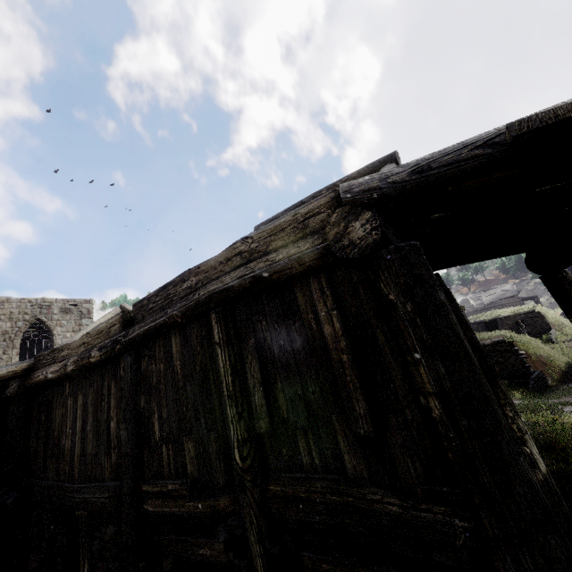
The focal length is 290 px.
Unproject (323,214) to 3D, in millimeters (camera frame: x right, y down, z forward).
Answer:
(425, -805, 3201)

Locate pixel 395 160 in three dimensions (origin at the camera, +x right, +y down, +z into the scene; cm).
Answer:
(278, -318, 725)

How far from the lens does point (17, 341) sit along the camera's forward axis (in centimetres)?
1752

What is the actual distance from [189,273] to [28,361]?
6.54 m

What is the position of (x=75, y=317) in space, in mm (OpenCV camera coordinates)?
(-14638, 2207, 19891)

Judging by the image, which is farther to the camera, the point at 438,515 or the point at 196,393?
the point at 196,393

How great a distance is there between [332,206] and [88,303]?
910 inches

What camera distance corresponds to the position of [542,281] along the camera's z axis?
5.59 m

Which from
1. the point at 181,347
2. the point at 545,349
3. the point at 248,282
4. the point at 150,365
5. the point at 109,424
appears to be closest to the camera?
the point at 248,282

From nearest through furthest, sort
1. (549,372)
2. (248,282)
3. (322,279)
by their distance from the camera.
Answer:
(322,279), (248,282), (549,372)

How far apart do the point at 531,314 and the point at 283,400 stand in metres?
35.0

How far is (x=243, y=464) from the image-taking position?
3283 mm

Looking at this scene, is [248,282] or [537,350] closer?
[248,282]

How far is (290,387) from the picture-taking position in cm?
316

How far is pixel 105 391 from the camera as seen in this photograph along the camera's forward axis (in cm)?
548

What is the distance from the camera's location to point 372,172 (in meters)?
7.61

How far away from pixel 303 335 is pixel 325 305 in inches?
17.9

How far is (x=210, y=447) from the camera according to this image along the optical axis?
379 cm

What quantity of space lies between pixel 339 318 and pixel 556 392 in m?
16.4

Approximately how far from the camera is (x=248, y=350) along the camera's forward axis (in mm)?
3561

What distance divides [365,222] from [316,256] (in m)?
0.63

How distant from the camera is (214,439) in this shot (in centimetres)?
377

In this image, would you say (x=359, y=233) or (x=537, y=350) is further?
(x=537, y=350)
